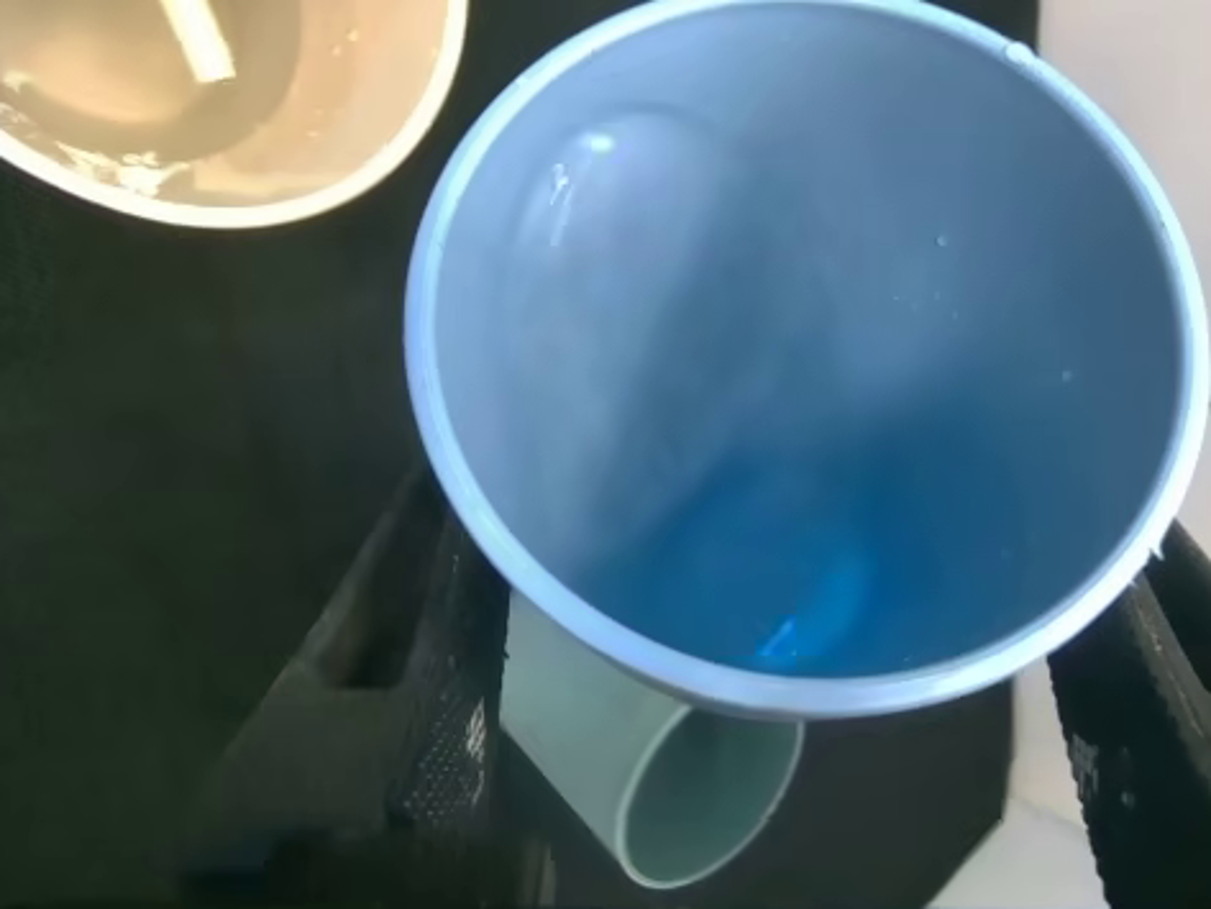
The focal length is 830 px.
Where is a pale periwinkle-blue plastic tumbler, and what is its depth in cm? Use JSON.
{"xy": [807, 341], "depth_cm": 13.1}
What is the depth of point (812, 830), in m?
0.49
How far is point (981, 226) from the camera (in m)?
0.11
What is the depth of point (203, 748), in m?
0.24
